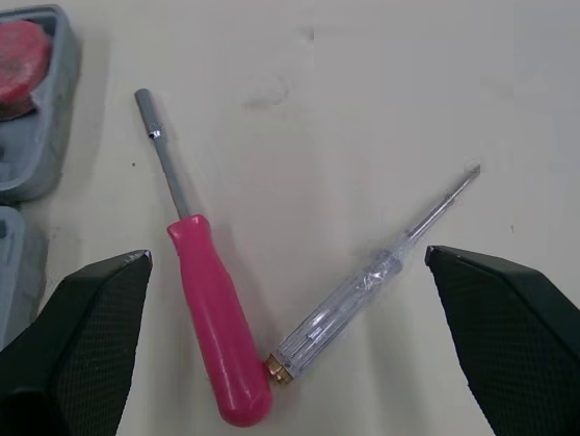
Let me know the depth of the pink screwdriver handle near <234, 368>. Roughly is fine. Reply in plain English.

The pink screwdriver handle near <234, 368> has a depth from the camera of 157 mm.

How wide must the gripper open to fit around the pink screwdriver handle near <234, 368>? Roughly is fine. Reply in plain English.

The breadth of the pink screwdriver handle near <234, 368> is about 20 mm.

I'd like the real length of the pink screwdriver handle near <234, 368>, please. Roughly is fine. Reply in plain English.

From one end to the other, the pink screwdriver handle near <234, 368> is roughly 88 mm.

